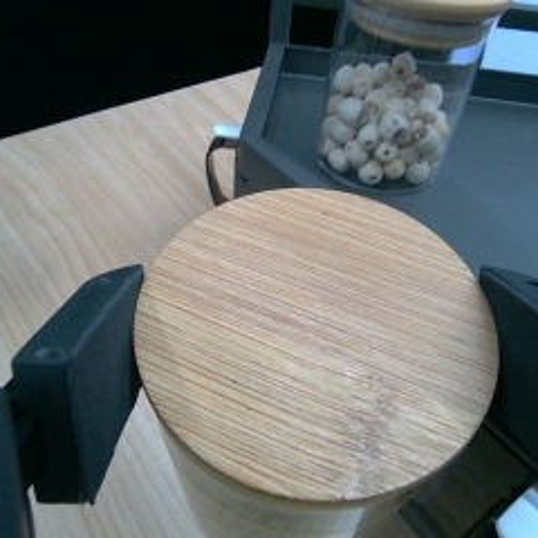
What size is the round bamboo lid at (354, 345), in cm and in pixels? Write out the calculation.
True size: about 6.4 cm
Opposite edges: (135, 345), (496, 345)
Apparent size = 496 - 135 = 361 px
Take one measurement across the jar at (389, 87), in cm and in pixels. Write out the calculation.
True size: about 5.9 cm
Opposite edges: (330, 77), (465, 100)
Apparent size = sqrt((465 - 330)^2 + (100 - 77)^2) = 137 px
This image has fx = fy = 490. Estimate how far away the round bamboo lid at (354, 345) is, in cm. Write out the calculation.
Distance from the camera = focal length * true size / apparent size = 490 * 6.4 / 361 = 8.7 cm
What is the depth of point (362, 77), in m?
0.20
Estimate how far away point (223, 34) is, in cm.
133.6
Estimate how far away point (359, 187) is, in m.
0.23
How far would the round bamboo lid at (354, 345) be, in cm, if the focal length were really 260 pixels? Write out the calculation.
Distance from the camera = focal length * true size / apparent size = 260 * 6.4 / 361 = 4.6 cm
